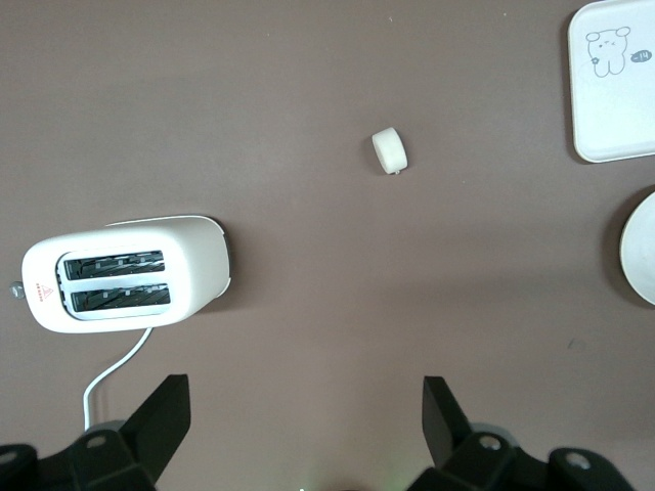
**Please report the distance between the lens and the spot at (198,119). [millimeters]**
608 millimeters

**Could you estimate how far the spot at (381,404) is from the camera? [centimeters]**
66.1 centimeters

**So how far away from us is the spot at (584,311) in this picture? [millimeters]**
623 millimeters

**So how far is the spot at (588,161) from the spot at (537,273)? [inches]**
7.2 inches

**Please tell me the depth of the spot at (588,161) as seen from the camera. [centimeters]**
58.4 centimeters

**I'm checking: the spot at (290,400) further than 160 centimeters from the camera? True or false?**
False

